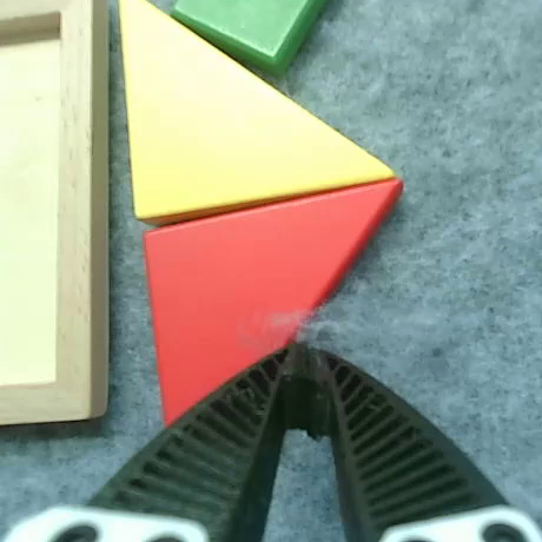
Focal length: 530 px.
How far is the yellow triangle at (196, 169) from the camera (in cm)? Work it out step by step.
Real size ≈ 4.6 cm
Edge pixels: (160, 222), (259, 79)
Size in the image = sqrt((259 - 160)^2 + (222 - 79)^2) = 174 px
Depth = focal length * real size / size in the image = 530 * 4.6 / 174 = 14.0 cm
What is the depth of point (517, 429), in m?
0.130
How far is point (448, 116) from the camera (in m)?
0.145
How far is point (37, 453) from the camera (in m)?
0.141
